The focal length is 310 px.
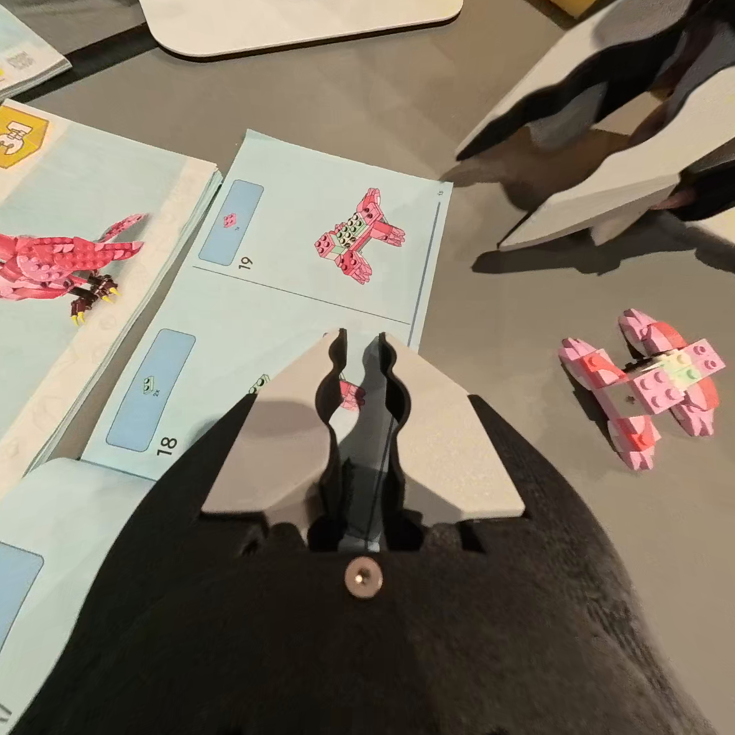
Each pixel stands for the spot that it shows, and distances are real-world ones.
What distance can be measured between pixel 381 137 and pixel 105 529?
238 millimetres

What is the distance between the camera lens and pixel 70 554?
97mm

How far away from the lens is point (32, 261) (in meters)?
0.147

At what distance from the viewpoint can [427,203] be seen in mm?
183

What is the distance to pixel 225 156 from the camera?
178mm

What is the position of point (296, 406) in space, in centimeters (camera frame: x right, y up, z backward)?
(-2.1, -1.2, -9.1)

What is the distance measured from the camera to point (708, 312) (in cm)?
18.1

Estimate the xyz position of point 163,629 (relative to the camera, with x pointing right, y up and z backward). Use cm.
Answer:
(-2.9, -3.8, -4.4)

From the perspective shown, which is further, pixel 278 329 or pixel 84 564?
pixel 278 329

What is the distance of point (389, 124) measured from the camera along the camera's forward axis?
0.198 metres

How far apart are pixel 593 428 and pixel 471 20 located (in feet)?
1.014

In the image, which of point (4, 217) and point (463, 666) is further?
point (4, 217)

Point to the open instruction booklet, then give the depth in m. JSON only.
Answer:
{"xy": [302, 302], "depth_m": 0.157}

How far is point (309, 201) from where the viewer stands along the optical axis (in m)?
0.175

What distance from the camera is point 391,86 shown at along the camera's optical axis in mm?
208

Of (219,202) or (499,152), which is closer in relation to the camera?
(219,202)

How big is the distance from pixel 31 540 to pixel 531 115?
265mm

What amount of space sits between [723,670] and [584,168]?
0.883 ft
